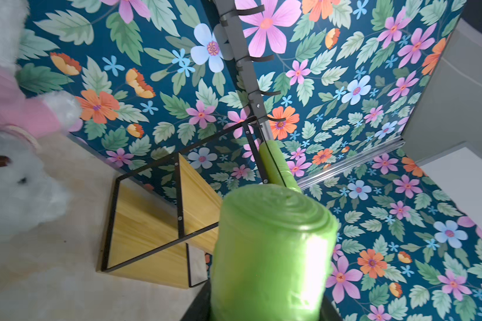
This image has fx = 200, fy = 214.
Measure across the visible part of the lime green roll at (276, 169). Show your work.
Actual size ≈ 4.6 cm
Edges: (267, 174), (287, 164)
Size in the image = sqrt((287 - 267)^2 + (174 - 164)^2) = 22 px
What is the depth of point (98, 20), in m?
0.33
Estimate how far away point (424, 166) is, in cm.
85.2
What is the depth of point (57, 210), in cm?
27.6
